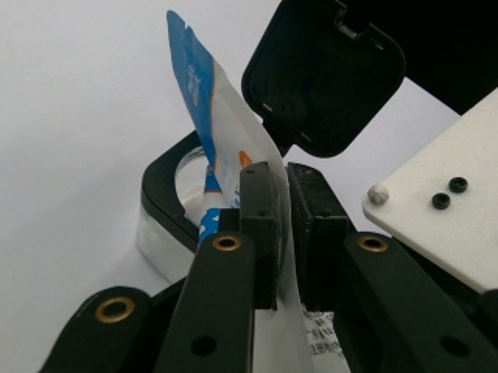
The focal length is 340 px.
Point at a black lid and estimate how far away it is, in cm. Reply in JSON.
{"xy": [322, 76], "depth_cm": 17.6}
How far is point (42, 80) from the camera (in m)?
0.279
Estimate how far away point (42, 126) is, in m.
0.257
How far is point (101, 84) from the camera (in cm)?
29.6
